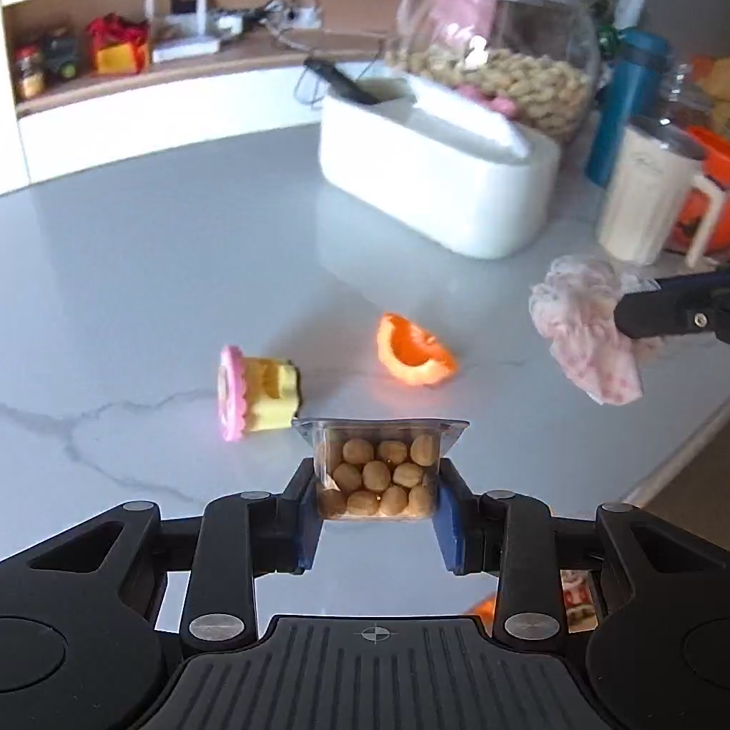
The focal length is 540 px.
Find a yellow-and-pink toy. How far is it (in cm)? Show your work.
Pixel: (258, 399)
Endpoints: (259, 357), (259, 432)
Apparent size = 432 - 357 = 75 px
Actual size ≈ 4.3 cm
Depth = focal length · actual size / apparent size = 540 · 4.3 / 75 = 31.0 cm
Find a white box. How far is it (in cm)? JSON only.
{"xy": [437, 184], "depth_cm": 42.3}
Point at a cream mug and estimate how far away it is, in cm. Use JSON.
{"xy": [651, 199], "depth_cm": 43.2}
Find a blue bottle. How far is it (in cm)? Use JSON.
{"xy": [630, 99], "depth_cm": 51.9}
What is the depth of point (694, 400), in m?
0.365
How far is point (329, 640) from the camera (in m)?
0.057
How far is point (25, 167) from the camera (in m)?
1.158
